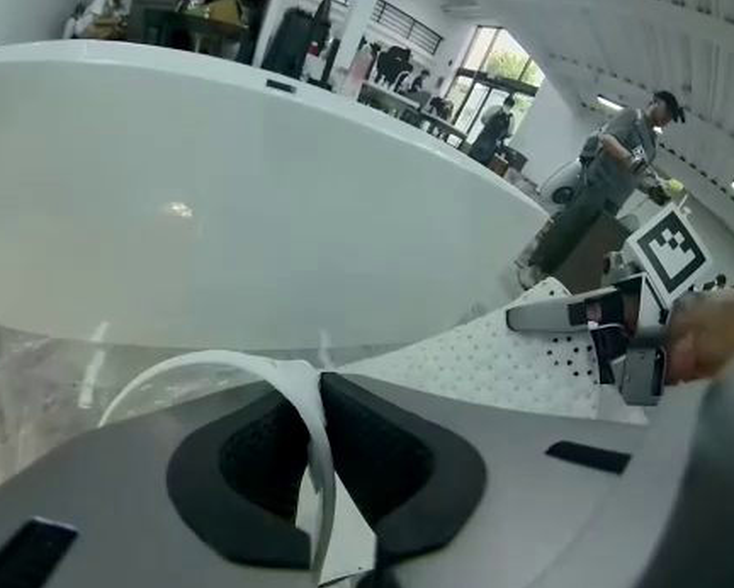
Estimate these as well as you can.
Who's farther from the camera here, the spot at pixel 146,133 or the spot at pixel 301,191? Out of the spot at pixel 146,133 and the spot at pixel 301,191, the one further from the camera is the spot at pixel 301,191.
The spot at pixel 271,19 is how far from the camera? A rough figure will do. The distance from the camera to the spot at pixel 271,19 is 172 cm.
What's the depth of the spot at pixel 481,262 in this frame? A rough figure will do. Along the camera's viewing axis, the spot at pixel 481,262 is 72 cm out.
Depth to the spot at pixel 135,238, please. A rough figure will do. The camera is separated from the spot at pixel 135,238 by 28 cm.
